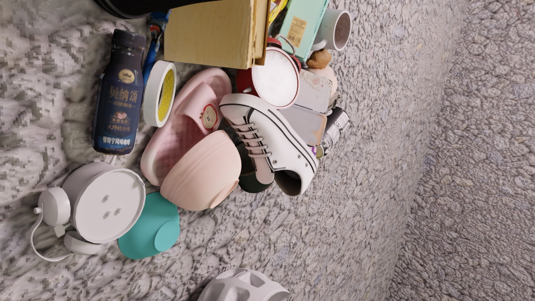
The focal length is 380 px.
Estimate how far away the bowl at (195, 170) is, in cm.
63.6
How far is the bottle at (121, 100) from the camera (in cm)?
50.2
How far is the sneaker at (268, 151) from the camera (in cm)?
67.3
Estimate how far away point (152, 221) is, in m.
0.618
